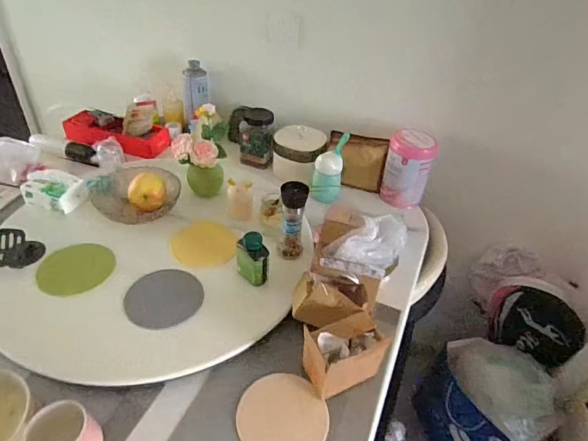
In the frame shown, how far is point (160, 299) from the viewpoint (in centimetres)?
81.3

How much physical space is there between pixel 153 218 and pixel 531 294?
107.5 centimetres

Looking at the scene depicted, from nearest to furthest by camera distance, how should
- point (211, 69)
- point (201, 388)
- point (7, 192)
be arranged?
point (201, 388), point (7, 192), point (211, 69)

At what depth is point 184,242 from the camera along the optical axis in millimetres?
979

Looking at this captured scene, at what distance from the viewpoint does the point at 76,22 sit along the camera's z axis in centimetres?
149.9

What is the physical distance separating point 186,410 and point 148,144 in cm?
89.2

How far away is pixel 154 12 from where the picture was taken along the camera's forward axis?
1403 millimetres

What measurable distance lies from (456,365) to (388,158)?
632 millimetres

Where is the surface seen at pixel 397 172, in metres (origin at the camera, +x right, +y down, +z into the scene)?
(0.290, -0.136, 1.152)

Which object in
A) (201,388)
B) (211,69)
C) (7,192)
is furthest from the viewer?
(211,69)

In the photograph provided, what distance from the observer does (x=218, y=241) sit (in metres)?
1.003

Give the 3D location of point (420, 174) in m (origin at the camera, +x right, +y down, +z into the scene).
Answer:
(0.351, -0.128, 1.144)

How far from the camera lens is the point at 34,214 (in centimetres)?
101.7

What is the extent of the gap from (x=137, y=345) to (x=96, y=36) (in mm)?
1206

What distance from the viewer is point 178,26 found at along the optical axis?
1.388 m

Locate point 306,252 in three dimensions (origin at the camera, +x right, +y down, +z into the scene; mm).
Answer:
(31, 81, 1021)

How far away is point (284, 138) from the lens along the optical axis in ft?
4.133

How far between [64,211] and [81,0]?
34.61 inches

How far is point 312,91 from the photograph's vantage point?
4.628ft

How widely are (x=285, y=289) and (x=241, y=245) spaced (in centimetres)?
14.6

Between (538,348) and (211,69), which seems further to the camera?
(211,69)

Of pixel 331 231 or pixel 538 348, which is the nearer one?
pixel 331 231

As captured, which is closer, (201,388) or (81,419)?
(81,419)
